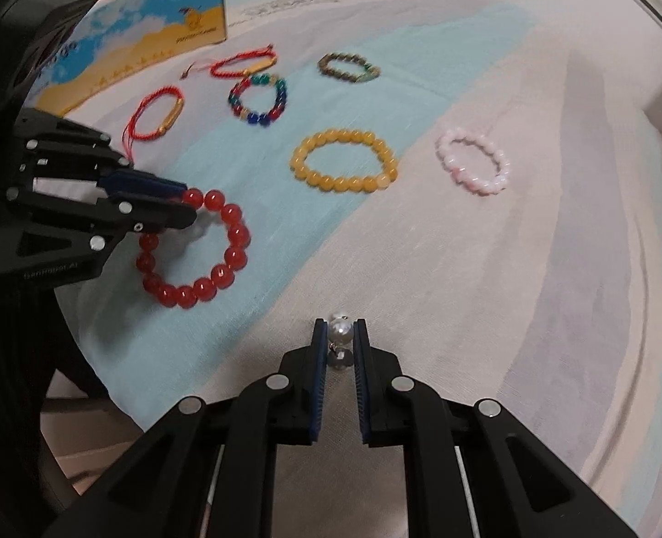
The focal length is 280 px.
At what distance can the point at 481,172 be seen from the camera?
0.198 metres

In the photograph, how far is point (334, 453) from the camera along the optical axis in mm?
126

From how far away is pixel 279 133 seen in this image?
19.8 cm

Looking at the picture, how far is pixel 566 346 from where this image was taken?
0.150 m

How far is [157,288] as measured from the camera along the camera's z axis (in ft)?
0.489

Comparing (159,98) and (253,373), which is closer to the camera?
(253,373)

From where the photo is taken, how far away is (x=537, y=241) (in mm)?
178

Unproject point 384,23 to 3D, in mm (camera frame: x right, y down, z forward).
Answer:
(83, -400, 323)

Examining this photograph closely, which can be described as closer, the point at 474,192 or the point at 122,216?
the point at 122,216

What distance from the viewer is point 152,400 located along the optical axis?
5.07 inches

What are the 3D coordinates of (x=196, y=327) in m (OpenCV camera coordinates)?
(-0.078, 0.034, 0.147)

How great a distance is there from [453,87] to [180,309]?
1.124 feet

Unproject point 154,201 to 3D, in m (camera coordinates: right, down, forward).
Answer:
(-0.092, -0.034, 0.122)

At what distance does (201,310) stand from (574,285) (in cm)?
27.6

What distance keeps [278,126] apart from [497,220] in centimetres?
18.5

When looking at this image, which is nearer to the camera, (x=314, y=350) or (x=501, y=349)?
(x=314, y=350)

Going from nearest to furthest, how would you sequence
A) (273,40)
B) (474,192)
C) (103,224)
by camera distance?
(103,224) < (474,192) < (273,40)

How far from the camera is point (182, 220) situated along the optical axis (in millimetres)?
144

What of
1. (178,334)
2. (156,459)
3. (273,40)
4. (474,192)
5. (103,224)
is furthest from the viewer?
(273,40)

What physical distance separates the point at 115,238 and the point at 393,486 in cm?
18.6

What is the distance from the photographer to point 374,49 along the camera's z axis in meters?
0.272

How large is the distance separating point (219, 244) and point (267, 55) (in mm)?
232

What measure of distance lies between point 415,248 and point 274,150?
0.403 feet
